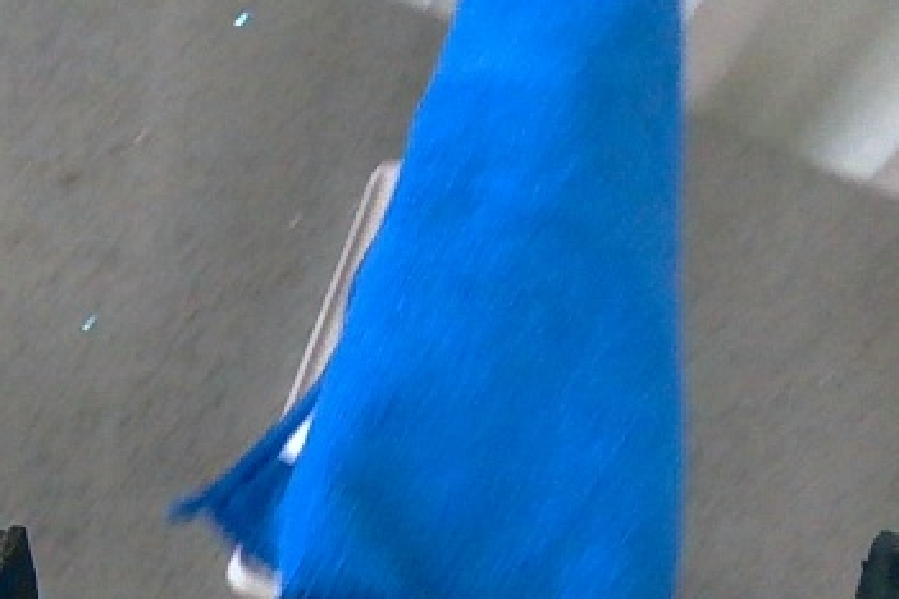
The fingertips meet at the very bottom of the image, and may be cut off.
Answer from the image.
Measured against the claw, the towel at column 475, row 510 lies right.
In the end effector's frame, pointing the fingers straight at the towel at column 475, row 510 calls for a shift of 27 mm to the right and 106 mm down.
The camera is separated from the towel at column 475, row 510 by 279 mm.
